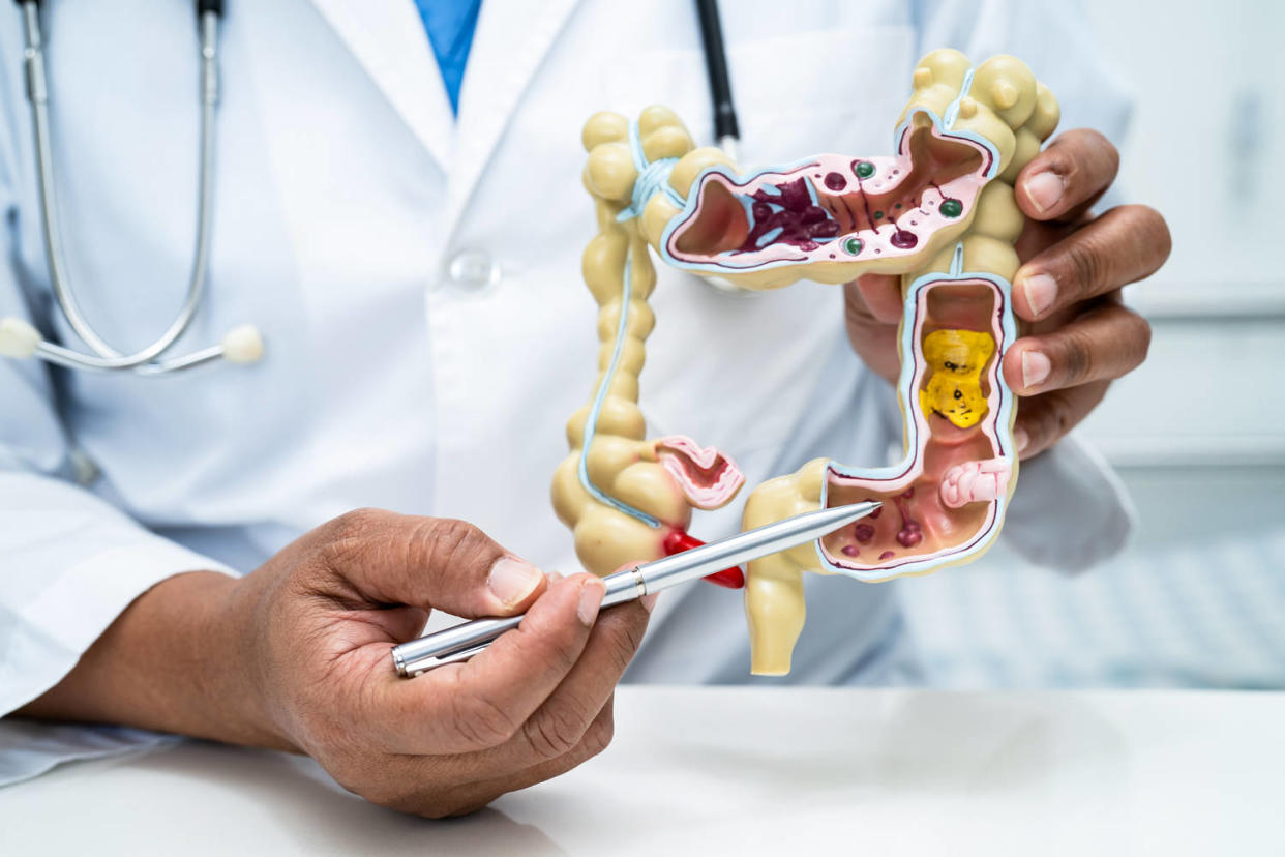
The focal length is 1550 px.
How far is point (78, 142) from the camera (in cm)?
55.1
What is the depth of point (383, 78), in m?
0.536
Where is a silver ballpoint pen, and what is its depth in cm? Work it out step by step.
Location: (636, 581)
Edges: (393, 661), (879, 504)
Span in the image = sqrt((879 - 393)**2 + (661 - 504)**2) = 511 px
Real span ~ 13.2 cm
Depth = focal length * real span / span in the image = 1550 * 13.2 / 511 = 40.0 cm
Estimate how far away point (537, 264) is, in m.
0.554
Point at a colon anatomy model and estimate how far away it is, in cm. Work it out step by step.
Location: (815, 240)
Edges: (615, 569), (989, 60)
Span in the image = sqrt((989 - 615)**2 + (569 - 60)**2) = 632 px
Real span ~ 17.8 cm
Depth = focal length * real span / span in the image = 1550 * 17.8 / 632 = 43.7 cm
